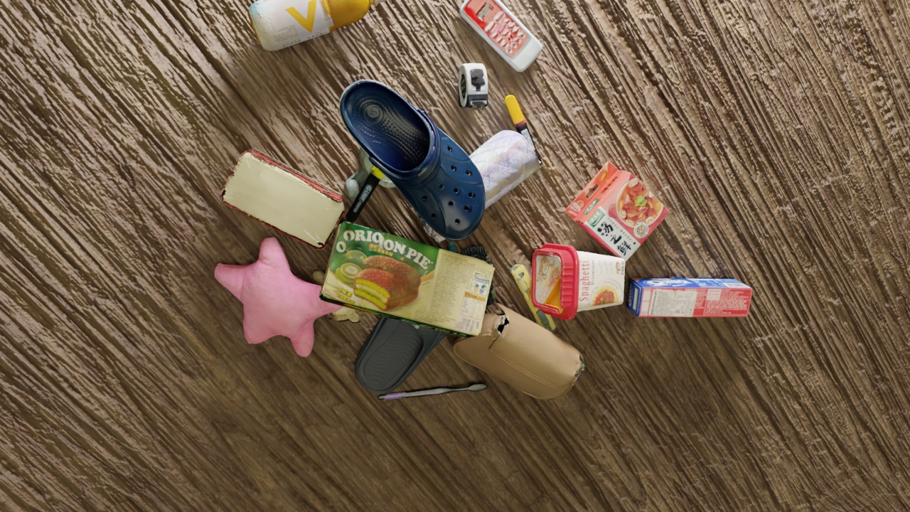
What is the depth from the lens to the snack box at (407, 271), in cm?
96.3
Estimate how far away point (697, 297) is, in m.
1.099
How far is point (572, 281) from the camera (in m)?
0.999
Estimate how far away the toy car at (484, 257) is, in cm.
106.6
